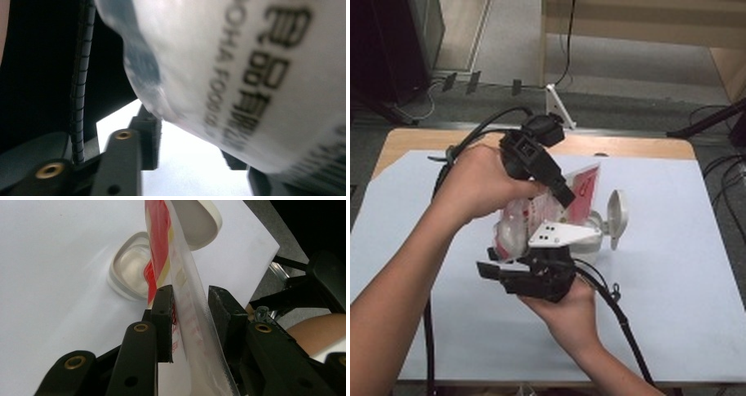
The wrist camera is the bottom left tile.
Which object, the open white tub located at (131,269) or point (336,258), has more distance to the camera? Looks like point (336,258).
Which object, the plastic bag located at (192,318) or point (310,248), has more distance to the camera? Looks like point (310,248).
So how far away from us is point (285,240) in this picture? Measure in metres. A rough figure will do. About 1.48 m from the camera.
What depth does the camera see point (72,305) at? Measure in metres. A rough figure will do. Roughly 0.27 m.
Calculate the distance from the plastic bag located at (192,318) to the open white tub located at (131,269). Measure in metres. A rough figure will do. Around 0.17 m, point to point.
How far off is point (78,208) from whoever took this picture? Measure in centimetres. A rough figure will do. It's roughly 28 cm from the lens.
